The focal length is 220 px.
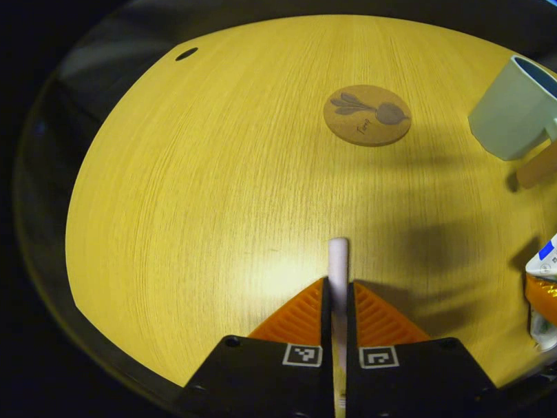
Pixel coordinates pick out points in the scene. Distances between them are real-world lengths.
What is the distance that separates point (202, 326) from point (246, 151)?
17.7 cm

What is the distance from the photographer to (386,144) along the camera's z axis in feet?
0.524

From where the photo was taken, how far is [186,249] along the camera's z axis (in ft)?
0.583

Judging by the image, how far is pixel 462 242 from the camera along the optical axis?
0.409ft

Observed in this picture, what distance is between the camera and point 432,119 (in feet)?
0.509

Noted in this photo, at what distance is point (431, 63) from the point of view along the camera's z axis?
6.89 inches

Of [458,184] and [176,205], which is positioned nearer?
[458,184]

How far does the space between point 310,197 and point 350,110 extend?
10.2cm

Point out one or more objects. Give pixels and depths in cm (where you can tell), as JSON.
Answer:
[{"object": "toothpaste", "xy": [547, 263]}, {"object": "toothbrush", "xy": [338, 261], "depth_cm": 14.1}, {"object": "coaster", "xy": [367, 115], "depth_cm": 17.0}, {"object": "cup", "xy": [519, 107]}]

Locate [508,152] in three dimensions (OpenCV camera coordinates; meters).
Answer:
(0.213, -0.062, 0.115)

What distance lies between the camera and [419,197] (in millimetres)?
142

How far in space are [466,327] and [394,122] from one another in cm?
21.8

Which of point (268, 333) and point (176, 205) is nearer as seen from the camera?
point (268, 333)

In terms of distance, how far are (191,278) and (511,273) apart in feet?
0.918

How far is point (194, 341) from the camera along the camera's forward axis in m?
0.157

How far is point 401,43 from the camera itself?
0.644ft

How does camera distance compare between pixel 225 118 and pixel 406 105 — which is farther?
pixel 225 118

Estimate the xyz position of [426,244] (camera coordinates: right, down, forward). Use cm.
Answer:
(10.6, 3.1, 13.3)
